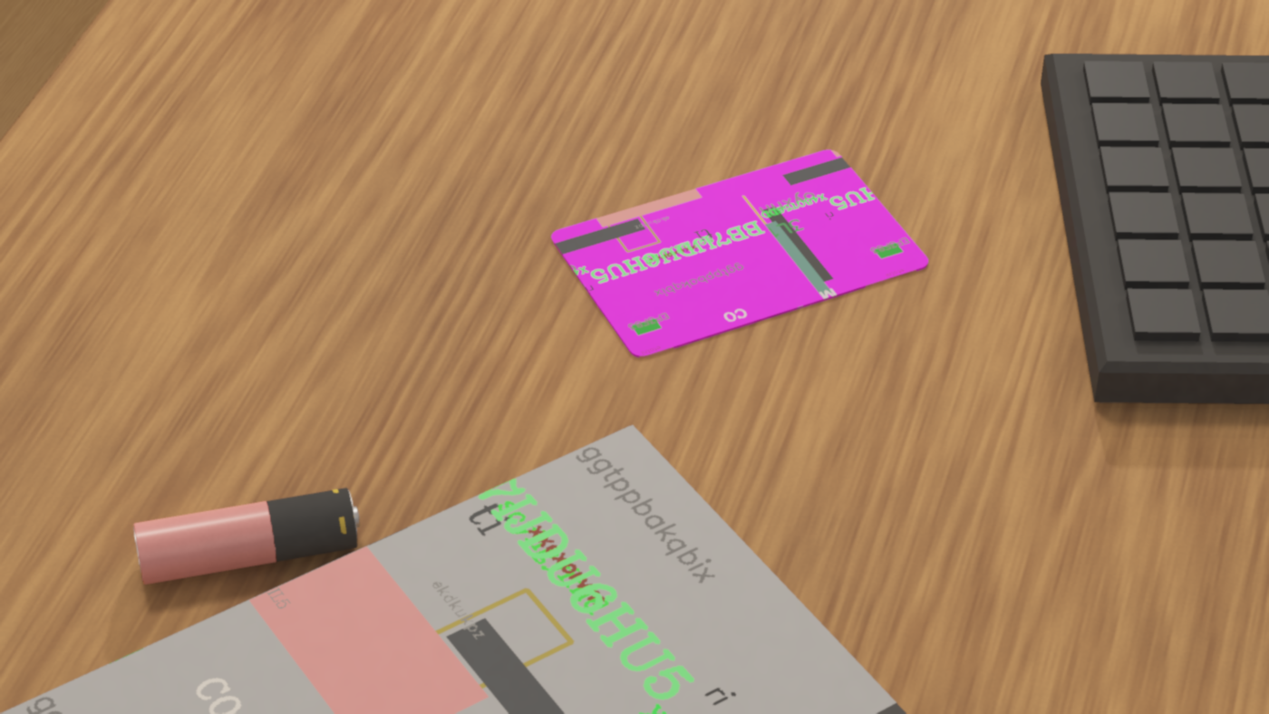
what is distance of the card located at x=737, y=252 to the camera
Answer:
0.725 m.
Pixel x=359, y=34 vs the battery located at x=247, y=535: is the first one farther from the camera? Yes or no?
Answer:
Yes.
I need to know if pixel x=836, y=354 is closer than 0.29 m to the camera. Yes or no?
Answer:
No.
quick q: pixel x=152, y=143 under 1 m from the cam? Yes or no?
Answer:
Yes.
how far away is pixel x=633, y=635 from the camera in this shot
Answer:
0.589 m.
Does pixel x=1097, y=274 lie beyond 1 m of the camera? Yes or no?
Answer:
No.
